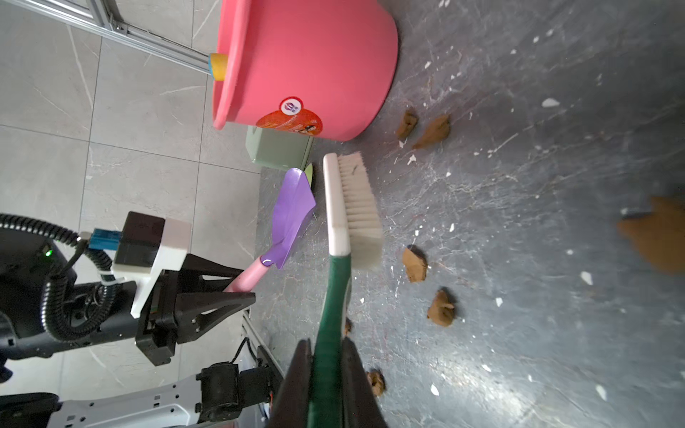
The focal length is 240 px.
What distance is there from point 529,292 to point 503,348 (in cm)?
4.3

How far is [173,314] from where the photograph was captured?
229 millimetres

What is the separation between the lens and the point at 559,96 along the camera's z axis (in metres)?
0.156

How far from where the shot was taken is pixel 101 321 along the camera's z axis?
0.210 meters

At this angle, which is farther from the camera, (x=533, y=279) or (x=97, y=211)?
(x=97, y=211)

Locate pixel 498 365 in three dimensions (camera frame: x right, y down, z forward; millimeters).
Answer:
(122, 101, 172)

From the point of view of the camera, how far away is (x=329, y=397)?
0.067 metres

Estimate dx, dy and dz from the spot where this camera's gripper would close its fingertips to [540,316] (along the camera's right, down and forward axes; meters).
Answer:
(0.136, 0.011, 0.060)

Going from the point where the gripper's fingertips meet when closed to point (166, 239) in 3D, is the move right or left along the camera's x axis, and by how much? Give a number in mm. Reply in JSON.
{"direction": "left", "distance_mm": 132}

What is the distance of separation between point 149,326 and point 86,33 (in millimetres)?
821

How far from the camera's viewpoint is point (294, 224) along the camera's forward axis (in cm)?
24.0

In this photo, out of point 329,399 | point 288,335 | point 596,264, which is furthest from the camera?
point 288,335

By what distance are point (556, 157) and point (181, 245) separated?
0.278 meters

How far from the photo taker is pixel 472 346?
18.8 cm

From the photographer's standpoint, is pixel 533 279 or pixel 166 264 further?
pixel 166 264

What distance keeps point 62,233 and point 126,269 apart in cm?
5.2

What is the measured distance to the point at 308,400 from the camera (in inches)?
2.57

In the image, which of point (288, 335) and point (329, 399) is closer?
point (329, 399)

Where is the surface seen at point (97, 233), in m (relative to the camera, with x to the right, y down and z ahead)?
(-0.178, 0.014, 0.184)

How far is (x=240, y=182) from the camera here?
796 millimetres

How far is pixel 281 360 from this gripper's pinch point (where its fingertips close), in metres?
0.494

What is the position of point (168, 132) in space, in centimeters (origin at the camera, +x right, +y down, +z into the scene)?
(-47.3, -22.6, 70.5)

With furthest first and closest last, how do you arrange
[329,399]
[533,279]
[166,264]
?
[166,264] > [533,279] > [329,399]

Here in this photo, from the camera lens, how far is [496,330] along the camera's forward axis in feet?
0.574

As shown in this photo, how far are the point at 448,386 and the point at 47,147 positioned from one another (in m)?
0.922

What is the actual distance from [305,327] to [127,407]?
1.000 feet

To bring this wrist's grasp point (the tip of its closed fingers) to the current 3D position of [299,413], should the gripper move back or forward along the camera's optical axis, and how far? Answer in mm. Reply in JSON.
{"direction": "back", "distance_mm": 37}
